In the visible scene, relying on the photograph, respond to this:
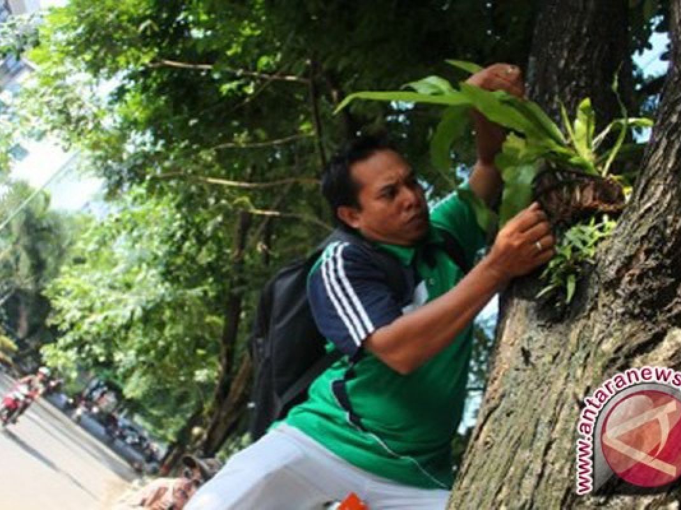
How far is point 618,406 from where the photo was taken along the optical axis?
165 centimetres

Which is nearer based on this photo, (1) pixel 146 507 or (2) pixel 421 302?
(2) pixel 421 302

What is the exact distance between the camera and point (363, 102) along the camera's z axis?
16.8 ft

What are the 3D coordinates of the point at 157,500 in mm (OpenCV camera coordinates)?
(-747, 1007, 4063)

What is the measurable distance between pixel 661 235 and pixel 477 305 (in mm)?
398

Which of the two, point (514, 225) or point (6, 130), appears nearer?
point (514, 225)

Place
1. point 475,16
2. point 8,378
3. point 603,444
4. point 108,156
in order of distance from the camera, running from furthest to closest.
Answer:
point 8,378, point 108,156, point 475,16, point 603,444

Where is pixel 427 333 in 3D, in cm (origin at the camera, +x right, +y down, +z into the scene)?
(17, 16, 197)

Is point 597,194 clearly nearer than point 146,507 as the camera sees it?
Yes

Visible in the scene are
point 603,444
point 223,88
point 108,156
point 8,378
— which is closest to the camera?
point 603,444

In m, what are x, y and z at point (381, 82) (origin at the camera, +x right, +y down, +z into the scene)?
(0.19, -0.78, 4.51)

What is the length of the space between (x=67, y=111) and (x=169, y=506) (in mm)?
6873

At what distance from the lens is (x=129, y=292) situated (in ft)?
36.8

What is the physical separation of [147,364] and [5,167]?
319cm

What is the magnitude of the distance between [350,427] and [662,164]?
0.93 meters

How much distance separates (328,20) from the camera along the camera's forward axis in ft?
14.0

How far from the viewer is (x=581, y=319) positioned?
1.79 metres

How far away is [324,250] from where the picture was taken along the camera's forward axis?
2340 millimetres

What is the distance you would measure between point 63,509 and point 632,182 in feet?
31.6

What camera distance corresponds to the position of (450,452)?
241 cm

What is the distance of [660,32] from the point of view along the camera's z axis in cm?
437

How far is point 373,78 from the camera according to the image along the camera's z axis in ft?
14.7

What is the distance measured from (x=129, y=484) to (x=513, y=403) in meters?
14.5
